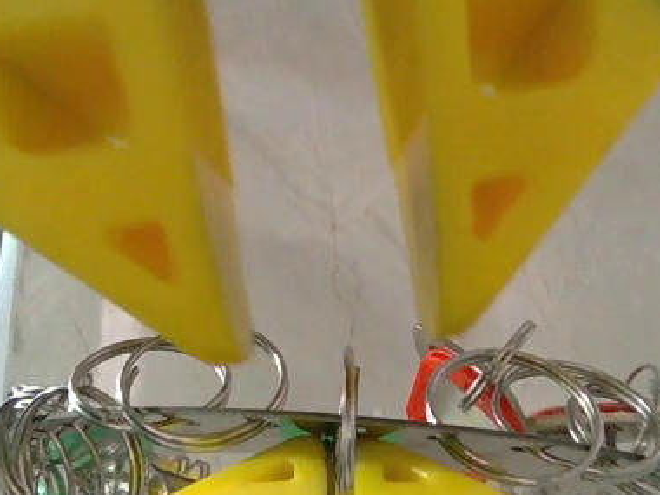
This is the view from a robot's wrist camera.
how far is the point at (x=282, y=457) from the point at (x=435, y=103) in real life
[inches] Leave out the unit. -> 2.0
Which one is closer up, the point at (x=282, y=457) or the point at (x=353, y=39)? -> point at (x=282, y=457)
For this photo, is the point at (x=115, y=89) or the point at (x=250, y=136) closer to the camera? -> point at (x=115, y=89)
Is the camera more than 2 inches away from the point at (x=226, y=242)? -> yes
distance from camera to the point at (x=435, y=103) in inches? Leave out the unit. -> 2.2
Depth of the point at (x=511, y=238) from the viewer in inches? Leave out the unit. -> 2.5
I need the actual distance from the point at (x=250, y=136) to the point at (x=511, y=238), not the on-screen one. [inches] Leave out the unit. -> 11.4
